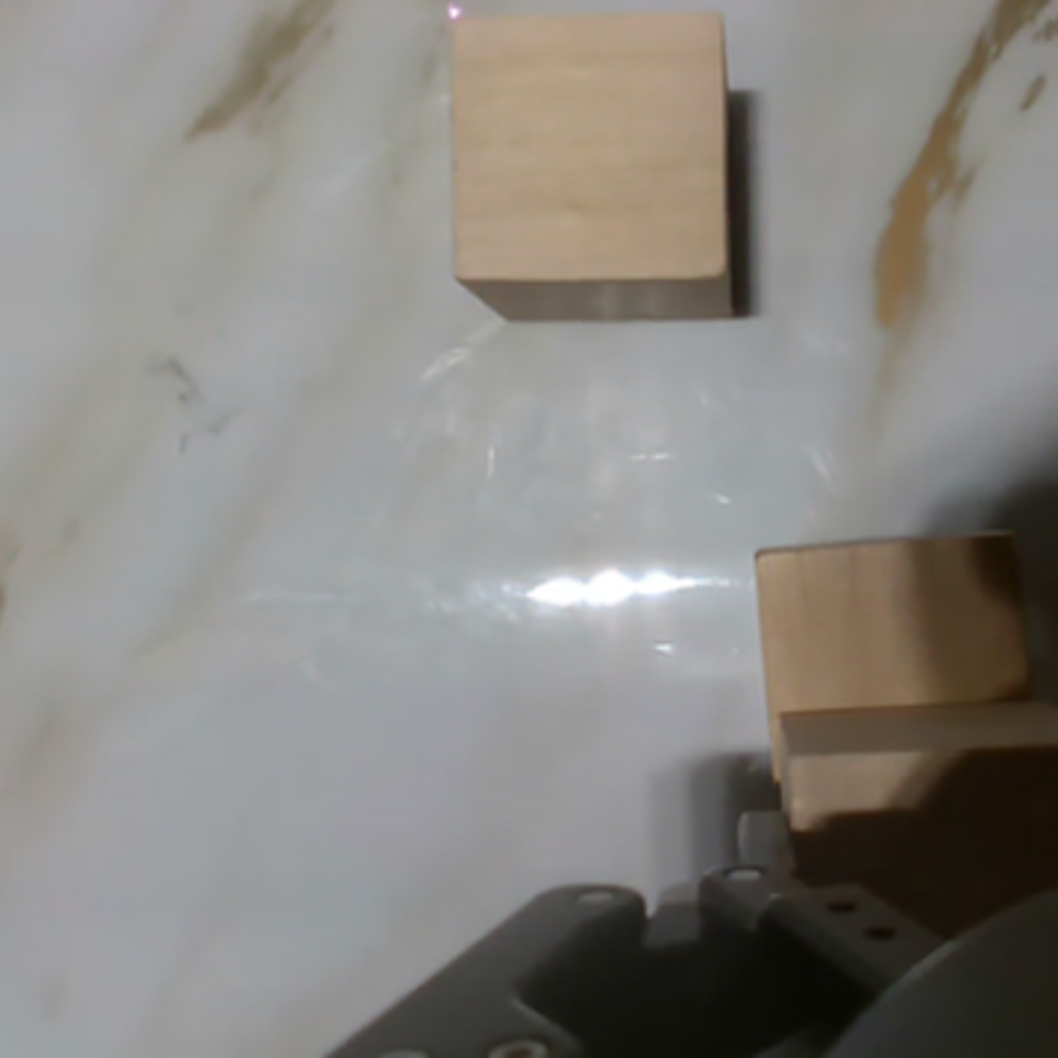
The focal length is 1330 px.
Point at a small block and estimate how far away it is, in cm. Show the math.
Position in the image: (891, 627)
Endpoints: (765, 654), (1023, 628)
Apparent size = sqrt((1023 - 765)^2 + (654 - 628)^2) = 259 px
Physical size ≈ 4.6 cm
Depth = focal length * physical size / apparent size = 1330 * 4.6 / 259 = 23.6 cm
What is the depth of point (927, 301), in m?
0.29
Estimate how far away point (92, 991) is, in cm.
29.4
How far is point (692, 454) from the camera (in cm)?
29.1
